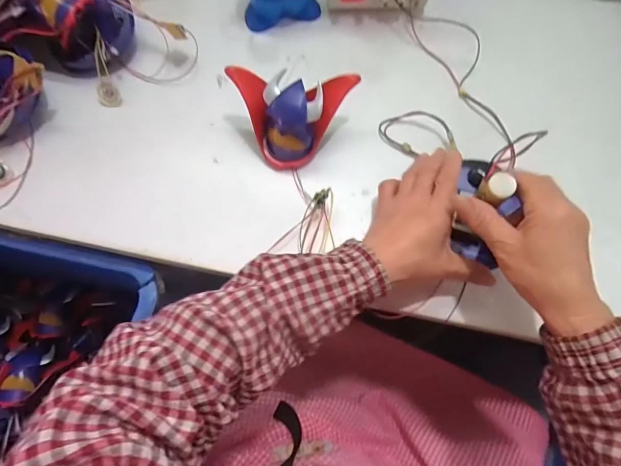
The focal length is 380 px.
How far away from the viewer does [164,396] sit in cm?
23.4

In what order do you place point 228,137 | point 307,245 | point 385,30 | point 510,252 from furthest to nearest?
point 385,30
point 228,137
point 307,245
point 510,252

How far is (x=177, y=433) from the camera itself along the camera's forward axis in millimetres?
226

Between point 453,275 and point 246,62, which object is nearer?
point 453,275

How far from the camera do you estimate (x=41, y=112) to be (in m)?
0.43

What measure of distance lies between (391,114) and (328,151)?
0.281ft

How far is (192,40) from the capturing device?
44.7 centimetres

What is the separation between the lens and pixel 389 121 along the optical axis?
44.0 cm

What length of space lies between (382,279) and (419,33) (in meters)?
0.34

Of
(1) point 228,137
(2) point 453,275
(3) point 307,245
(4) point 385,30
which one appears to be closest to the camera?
(2) point 453,275

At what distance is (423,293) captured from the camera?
377mm

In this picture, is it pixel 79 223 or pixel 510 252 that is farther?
pixel 79 223

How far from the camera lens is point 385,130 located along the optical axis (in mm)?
438

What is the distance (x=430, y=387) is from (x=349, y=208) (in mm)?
326

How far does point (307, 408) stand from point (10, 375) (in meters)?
0.42

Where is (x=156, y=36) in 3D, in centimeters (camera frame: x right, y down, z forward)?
(-19.0, -24.1, 47.2)

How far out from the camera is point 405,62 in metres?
0.46

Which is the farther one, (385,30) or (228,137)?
(385,30)

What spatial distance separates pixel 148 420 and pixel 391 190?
27.8 cm

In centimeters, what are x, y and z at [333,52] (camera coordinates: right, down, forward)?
(2.8, -22.3, 47.5)

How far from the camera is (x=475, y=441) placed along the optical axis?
50.8 centimetres

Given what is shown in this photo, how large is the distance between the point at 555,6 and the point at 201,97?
0.48 meters

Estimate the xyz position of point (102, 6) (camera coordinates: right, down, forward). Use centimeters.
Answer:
(-24.5, -26.8, 45.4)
